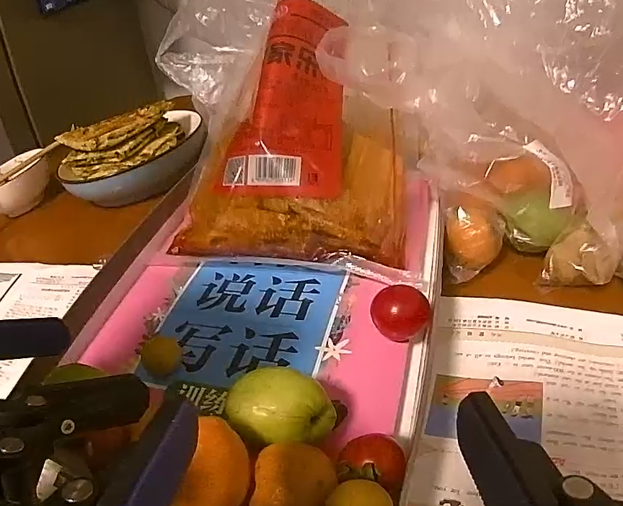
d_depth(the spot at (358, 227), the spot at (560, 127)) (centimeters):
6.9
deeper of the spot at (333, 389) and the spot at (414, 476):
spot at (333, 389)
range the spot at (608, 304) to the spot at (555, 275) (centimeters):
4.4
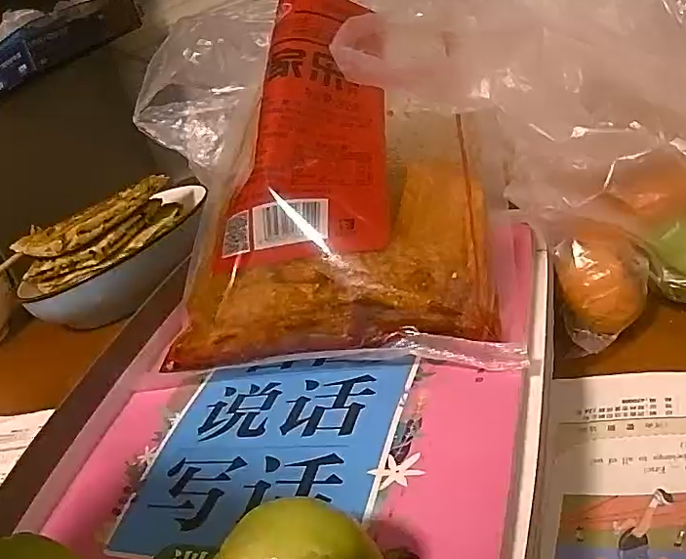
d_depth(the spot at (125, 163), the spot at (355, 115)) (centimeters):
101.9
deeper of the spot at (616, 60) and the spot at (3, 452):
spot at (3, 452)
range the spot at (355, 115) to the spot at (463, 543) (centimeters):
21.6
